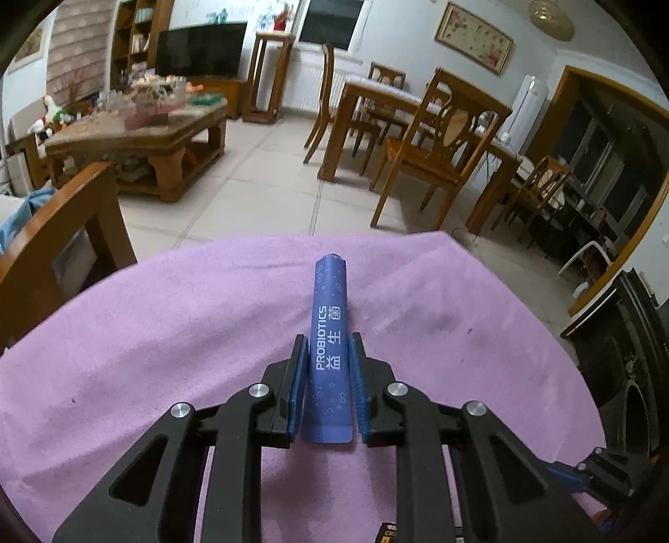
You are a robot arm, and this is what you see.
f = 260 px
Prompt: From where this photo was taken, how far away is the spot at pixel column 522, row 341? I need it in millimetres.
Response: 184 mm

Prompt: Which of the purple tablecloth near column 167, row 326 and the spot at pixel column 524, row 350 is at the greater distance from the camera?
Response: the spot at pixel column 524, row 350

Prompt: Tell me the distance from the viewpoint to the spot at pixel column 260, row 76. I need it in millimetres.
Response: 2281 mm

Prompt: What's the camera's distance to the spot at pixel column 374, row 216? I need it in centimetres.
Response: 155.4 cm

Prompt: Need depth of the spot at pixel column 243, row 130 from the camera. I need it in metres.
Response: 2.272 m

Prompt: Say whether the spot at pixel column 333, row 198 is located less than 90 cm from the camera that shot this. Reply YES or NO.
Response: NO

